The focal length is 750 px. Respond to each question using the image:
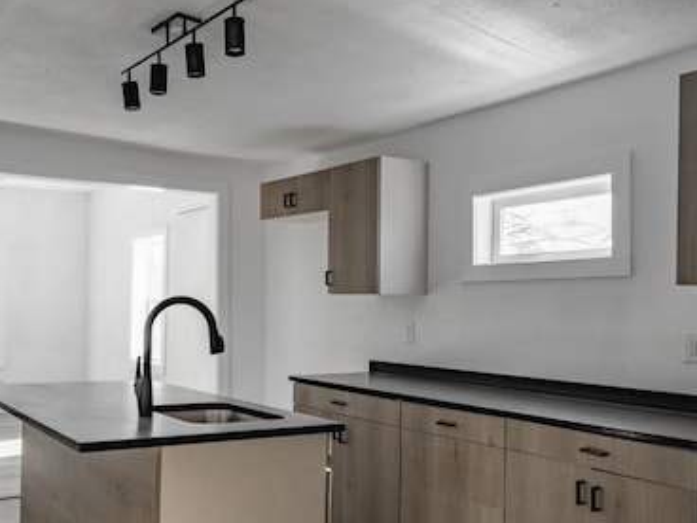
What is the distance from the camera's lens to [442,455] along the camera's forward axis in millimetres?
3356

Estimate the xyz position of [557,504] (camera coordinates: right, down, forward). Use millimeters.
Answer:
(782, 922, 2894)

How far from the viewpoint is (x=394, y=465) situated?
11.8 feet

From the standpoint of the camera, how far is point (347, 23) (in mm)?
2887

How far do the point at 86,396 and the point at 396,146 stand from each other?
2.53 metres

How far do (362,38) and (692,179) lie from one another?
1320 mm

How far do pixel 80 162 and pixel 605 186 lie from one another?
3135 millimetres

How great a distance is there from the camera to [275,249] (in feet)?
18.6

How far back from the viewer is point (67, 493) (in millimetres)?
2810

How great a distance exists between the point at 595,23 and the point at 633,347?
4.44ft

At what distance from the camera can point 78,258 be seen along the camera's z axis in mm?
8575

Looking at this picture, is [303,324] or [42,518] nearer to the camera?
[42,518]

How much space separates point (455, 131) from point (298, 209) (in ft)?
3.49

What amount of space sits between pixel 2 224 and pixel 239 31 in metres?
6.62

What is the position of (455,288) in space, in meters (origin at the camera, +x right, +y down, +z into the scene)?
(0.58, 0.16, 4.21)

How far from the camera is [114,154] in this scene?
4.94m

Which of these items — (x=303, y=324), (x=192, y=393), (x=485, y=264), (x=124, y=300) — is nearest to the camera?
(x=192, y=393)

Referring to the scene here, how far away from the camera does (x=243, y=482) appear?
2364 millimetres

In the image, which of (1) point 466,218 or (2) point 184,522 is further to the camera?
(1) point 466,218

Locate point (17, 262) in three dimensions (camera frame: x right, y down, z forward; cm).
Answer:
(-377, 0, 818)

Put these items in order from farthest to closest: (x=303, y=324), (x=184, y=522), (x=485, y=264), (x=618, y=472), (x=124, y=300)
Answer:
(x=124, y=300) > (x=303, y=324) > (x=485, y=264) > (x=618, y=472) > (x=184, y=522)

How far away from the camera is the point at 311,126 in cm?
451

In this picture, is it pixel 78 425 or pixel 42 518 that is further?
pixel 42 518
